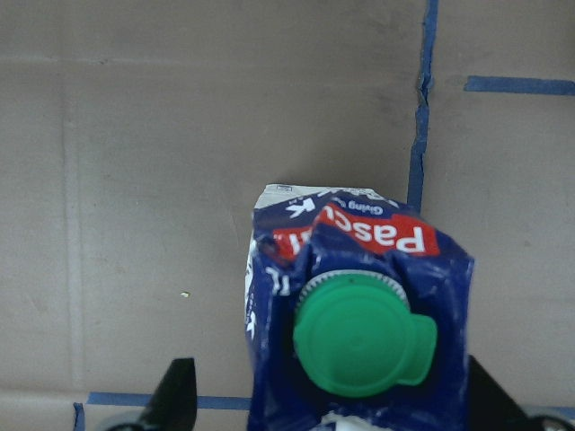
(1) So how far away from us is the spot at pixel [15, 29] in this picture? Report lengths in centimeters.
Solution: 27.1 cm
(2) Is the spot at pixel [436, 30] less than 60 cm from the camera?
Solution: yes
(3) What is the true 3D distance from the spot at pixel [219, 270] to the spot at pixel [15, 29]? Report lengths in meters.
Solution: 0.209 m
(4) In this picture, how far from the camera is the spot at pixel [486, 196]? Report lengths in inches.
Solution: 11.4 in
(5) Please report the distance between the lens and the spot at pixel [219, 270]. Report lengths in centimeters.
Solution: 29.6 cm
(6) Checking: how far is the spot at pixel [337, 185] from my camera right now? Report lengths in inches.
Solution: 11.4 in
